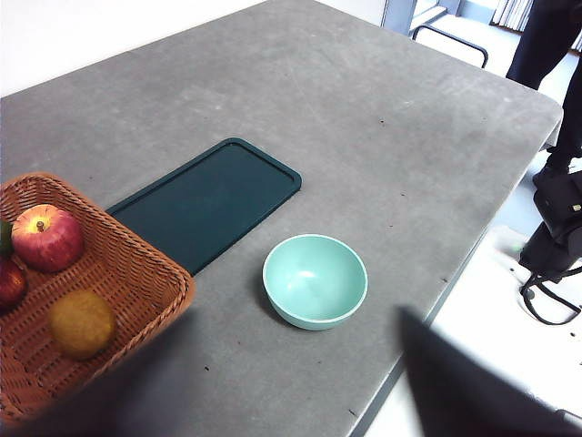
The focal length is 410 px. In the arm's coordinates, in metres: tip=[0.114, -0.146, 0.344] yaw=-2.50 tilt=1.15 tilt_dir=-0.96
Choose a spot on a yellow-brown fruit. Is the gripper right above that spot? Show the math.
Yellow-brown fruit: at (83, 320)
Going straight down, the gripper lands: below the picture
Gap right in the picture ≈ -0.200 m
Gap up in the picture ≈ 0.155 m
Picture right, in the arm's axes = (cos(yaw), sin(yaw)) = (cos(-2.50), sin(-2.50)) = (-0.801, -0.598)
Picture up, in the arm's axes = (-sin(yaw), cos(yaw)) = (0.598, -0.801)
Move = gap right · picture right + gap up · picture up = -0.200 · (-0.801, -0.598) + 0.155 · (0.598, -0.801) = (0.253, -0.005) m
Goal = tip + move = (0.114, -0.146) + (0.253, -0.005) = (0.367, -0.151) m
Distance to move = √(0.253² + (-0.005)²) = 0.253 m
Lined up (within 0.02 m)? 0.253 ≥ 0.02, so no
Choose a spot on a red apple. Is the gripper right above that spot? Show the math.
Red apple: at (45, 237)
Going straight down, the gripper lands: below the picture
Gap right in the picture ≈ -0.263 m
Gap up in the picture ≈ 0.241 m
Picture right, in the arm's axes = (cos(yaw), sin(yaw)) = (cos(-2.50), sin(-2.50)) = (-0.801, -0.598)
Picture up, in the arm's axes = (-sin(yaw), cos(yaw)) = (0.598, -0.801)
Move = gap right · picture right + gap up · picture up = -0.263 · (-0.801, -0.598) + 0.241 · (0.598, -0.801) = (0.355, -0.036) m
Goal = tip + move = (0.114, -0.146) + (0.355, -0.036) = (0.469, -0.182) m
Distance to move = √(0.355² + (-0.036)²) = 0.357 m
Lined up (within 0.02 m)? 0.357 ≥ 0.02, so no
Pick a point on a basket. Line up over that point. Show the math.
Basket: at (128, 274)
Going straight down, the gripper lands: below the picture
Gap right in the picture ≈ -0.185 m
Gap up in the picture ≈ 0.234 m
Picture right, in the arm's axes = (cos(yaw), sin(yaw)) = (cos(-2.50), sin(-2.50)) = (-0.801, -0.598)
Picture up, in the arm's axes = (-sin(yaw), cos(yaw)) = (0.598, -0.801)
Move = gap right · picture right + gap up · picture up = -0.185 · (-0.801, -0.598) + 0.234 · (0.598, -0.801) = (0.288, -0.077) m
Goal = tip + move = (0.114, -0.146) + (0.288, -0.077) = (0.402, -0.223) m
Distance to move = √(0.288² + (-0.077)²) = 0.298 m
Already lined up (within 0.02 m)? 0.298 ≥ 0.02, so no
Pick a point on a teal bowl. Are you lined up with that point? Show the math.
Teal bowl: at (316, 281)
Going straight down, the gripper lands: below the picture
Gap right in the picture ≈ 0.037 m
Gap up in the picture ≈ 0.247 m
Picture right, in the arm's axes = (cos(yaw), sin(yaw)) = (cos(-2.50), sin(-2.50)) = (-0.801, -0.598)
Picture up, in the arm's axes = (-sin(yaw), cos(yaw)) = (0.598, -0.801)
Move = gap right · picture right + gap up · picture up = 0.037 · (-0.801, -0.598) + 0.247 · (0.598, -0.801) = (0.118, -0.220) m
Goal = tip + move = (0.114, -0.146) + (0.118, -0.220) = (0.232, -0.366) m
Distance to move = √(0.118² + (-0.220)²) = 0.250 m
Lined up (within 0.02 m)? 0.250 ≥ 0.02, so no
